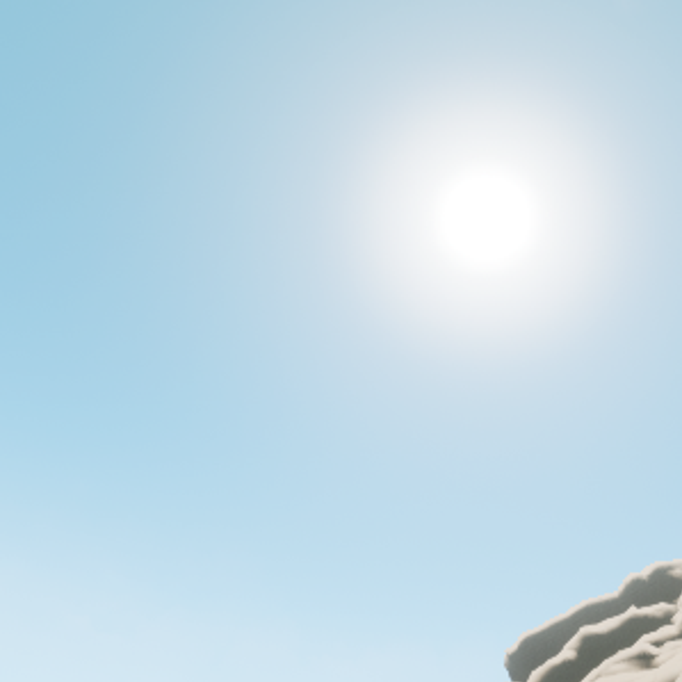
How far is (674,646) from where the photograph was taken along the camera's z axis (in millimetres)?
41629

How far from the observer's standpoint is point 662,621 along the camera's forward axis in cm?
4782

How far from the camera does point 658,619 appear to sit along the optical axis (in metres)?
48.0

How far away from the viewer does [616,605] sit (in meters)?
56.2

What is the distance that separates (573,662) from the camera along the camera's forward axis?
45348 millimetres

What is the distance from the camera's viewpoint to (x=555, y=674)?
45.0 metres

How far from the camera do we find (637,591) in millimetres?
54444
